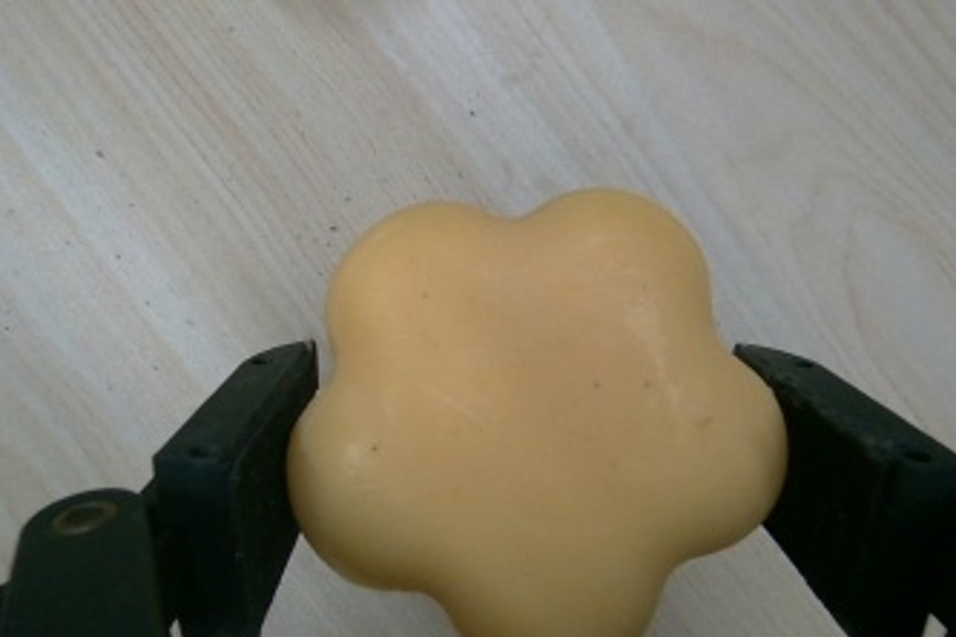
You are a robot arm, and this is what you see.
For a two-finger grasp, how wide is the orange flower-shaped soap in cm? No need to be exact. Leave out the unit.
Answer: 6
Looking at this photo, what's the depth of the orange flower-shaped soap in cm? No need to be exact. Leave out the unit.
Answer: 7
